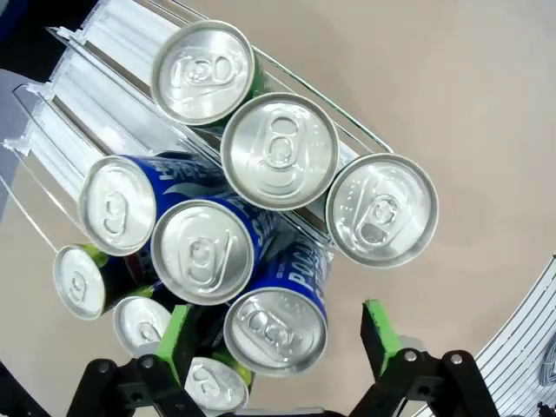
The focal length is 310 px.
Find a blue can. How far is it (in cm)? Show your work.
Pixel: (274, 325)
Edges: (248, 284), (327, 335)
Apparent span = sqrt((327 - 248)^2 + (335 - 284)^2) = 94 px
True span: about 4.7 cm
Depth = focal length * true span / apparent span = 310 * 4.7 / 94 = 15.5 cm
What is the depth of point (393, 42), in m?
0.247
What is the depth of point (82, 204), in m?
0.147
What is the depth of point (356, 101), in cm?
26.0
